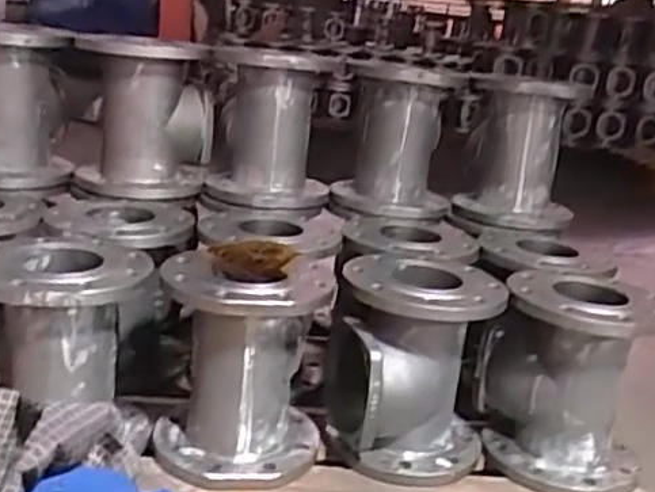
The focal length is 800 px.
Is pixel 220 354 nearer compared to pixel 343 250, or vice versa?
pixel 220 354

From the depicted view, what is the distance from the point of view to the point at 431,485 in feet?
3.303

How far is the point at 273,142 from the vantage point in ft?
4.364

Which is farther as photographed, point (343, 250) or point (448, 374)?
point (343, 250)

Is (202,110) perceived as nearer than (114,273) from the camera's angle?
No

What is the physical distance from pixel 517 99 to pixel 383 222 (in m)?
0.289

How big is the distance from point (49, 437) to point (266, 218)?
40.31 inches

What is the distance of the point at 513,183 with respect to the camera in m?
1.357

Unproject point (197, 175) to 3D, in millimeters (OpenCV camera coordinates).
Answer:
(-227, -123, 1407)

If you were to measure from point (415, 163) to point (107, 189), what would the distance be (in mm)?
515

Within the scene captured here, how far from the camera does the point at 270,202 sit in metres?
1.310

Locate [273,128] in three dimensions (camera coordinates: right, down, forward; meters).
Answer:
(-0.088, -0.191, 1.305)

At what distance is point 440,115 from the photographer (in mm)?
1342

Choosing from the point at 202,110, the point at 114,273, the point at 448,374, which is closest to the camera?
the point at 114,273

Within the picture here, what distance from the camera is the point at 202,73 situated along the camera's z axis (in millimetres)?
1308

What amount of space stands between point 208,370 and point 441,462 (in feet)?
1.063

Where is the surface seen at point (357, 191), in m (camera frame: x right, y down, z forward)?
(0.051, -0.093, 1.372)

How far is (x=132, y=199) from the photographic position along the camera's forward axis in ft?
4.228

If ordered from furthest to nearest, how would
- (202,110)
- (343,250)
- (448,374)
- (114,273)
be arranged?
1. (202,110)
2. (343,250)
3. (448,374)
4. (114,273)

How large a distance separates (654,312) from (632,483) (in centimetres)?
23.9

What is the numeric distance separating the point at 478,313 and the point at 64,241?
543 mm

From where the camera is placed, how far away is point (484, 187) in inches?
55.27

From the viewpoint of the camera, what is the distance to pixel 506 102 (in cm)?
129.0
